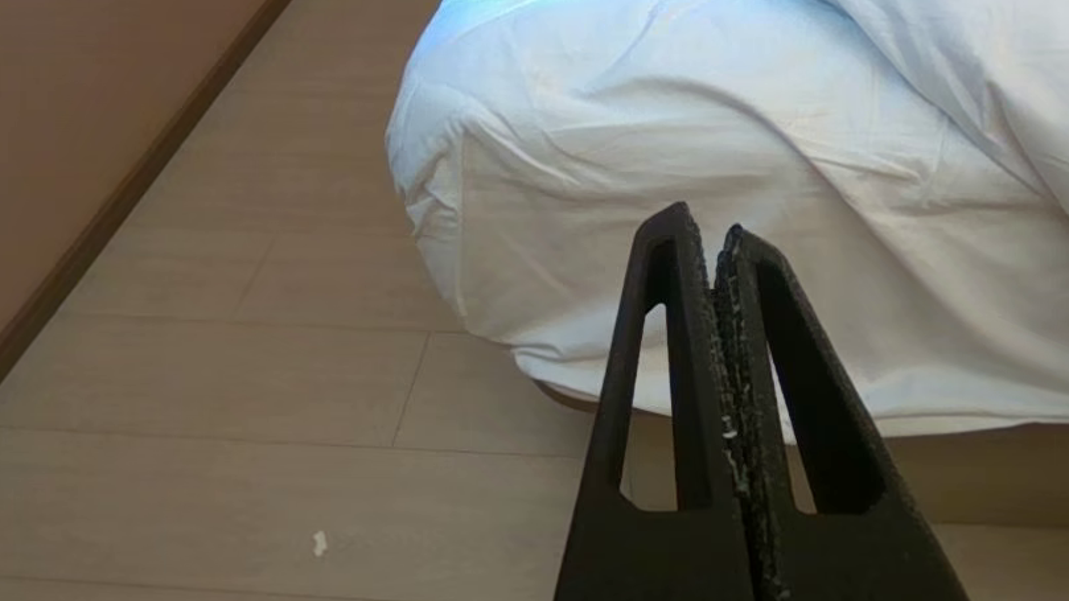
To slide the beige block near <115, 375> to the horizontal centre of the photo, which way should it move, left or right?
right
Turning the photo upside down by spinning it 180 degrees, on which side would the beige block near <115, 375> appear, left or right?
right
